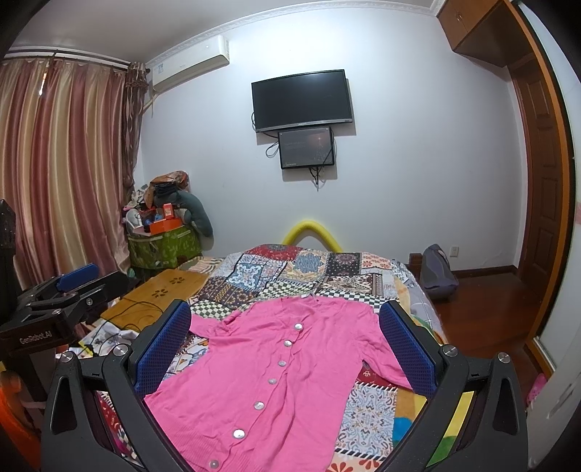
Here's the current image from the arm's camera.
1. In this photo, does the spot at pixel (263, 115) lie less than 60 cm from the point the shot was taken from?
no
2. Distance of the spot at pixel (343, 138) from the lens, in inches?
59.0 in or so.
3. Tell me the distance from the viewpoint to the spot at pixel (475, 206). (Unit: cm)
The camera is 135.6 cm from the spot at pixel (475, 206).
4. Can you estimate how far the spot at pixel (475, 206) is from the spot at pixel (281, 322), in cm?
approx 188.3 cm
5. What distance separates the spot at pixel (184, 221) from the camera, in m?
Looks like 1.784 m.
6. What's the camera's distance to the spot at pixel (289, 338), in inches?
Close to 18.0 in.
